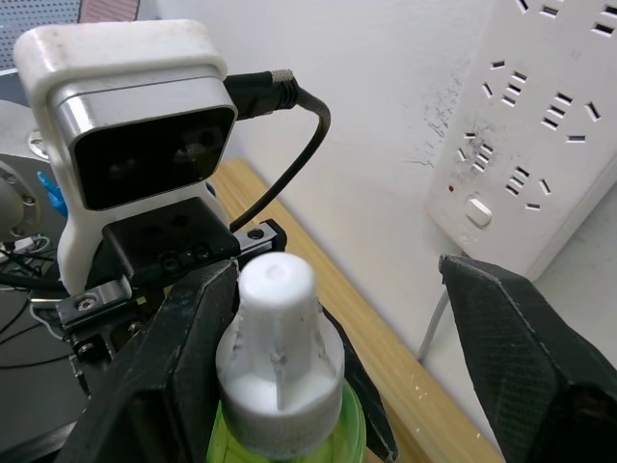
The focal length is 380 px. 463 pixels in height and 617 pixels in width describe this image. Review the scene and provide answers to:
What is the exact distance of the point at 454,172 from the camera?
0.24m

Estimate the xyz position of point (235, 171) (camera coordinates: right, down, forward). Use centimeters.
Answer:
(-12.2, -9.7, 60.8)

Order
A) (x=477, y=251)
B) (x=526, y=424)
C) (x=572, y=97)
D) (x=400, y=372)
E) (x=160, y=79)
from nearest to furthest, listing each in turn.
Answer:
(x=526, y=424) < (x=160, y=79) < (x=572, y=97) < (x=477, y=251) < (x=400, y=372)

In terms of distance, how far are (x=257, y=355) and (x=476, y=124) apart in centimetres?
19.7

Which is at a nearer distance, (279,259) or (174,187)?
(279,259)

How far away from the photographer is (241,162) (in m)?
0.63

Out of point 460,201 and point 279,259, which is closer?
point 279,259

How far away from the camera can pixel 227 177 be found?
596mm

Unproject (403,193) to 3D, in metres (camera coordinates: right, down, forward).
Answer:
(0.086, -0.035, 0.348)

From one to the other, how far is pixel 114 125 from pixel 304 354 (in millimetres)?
68

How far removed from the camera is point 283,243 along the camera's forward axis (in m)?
0.16

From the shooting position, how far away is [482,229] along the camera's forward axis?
0.743 feet

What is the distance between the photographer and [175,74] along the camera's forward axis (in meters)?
0.10

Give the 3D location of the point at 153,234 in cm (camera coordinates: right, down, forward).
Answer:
(-5.5, 0.1, 13.1)

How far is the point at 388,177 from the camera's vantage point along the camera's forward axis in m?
0.36

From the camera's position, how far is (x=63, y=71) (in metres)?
0.09

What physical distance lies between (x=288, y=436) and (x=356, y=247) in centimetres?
37.4

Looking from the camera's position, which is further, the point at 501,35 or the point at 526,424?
the point at 501,35

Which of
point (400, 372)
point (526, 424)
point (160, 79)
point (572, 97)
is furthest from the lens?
point (400, 372)

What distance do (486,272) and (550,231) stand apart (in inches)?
5.45

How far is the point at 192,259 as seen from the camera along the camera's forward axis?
12.7 centimetres

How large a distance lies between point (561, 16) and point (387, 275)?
0.29 metres

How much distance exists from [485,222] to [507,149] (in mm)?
44
